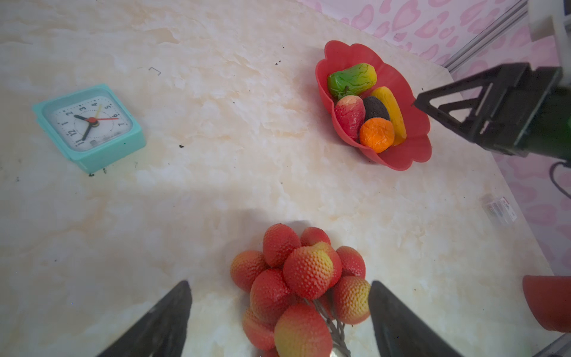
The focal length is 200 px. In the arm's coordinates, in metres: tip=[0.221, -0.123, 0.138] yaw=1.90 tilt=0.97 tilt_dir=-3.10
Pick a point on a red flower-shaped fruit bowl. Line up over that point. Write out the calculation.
Red flower-shaped fruit bowl: pixel (343, 56)
Going straight down, the gripper lands at: (226, 287)
Error right in the picture: about 0.171 m
Error up in the picture: about 0.360 m
Picture right, in the arm's axes = (cos(yaw), sin(yaw)) = (cos(1.90), sin(1.90)) = (-0.323, 0.946)
Picture up, in the arm's axes = (-sin(yaw), cos(yaw)) = (-0.946, -0.323)
Move = error right * picture right + error up * picture up = 0.171 * (-0.323, 0.946) + 0.360 * (-0.946, -0.323) = (-0.396, 0.045) m
Goal = tip + move = (0.221, -0.123) + (-0.396, 0.045) = (-0.175, -0.078) m
Length of the move = sqrt((-0.396)^2 + 0.045^2) = 0.399 m
Lined up to begin with (within 0.02 m)? 0.399 >= 0.02, so no
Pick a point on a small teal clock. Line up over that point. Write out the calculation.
Small teal clock: pixel (90, 125)
Going straight down, the gripper lands at: (226, 287)
Error right in the picture: about -0.143 m
Error up in the picture: about 0.127 m
Picture right, in the arm's axes = (cos(yaw), sin(yaw)) = (cos(1.90), sin(1.90)) = (-0.323, 0.946)
Picture up, in the arm's axes = (-sin(yaw), cos(yaw)) = (-0.946, -0.323)
Move = error right * picture right + error up * picture up = -0.143 * (-0.323, 0.946) + 0.127 * (-0.946, -0.323) = (-0.074, -0.176) m
Goal = tip + move = (0.221, -0.123) + (-0.074, -0.176) = (0.147, -0.299) m
Length of the move = sqrt((-0.074)^2 + (-0.176)^2) = 0.191 m
Lined up to begin with (within 0.02 m)? 0.191 >= 0.02, so no
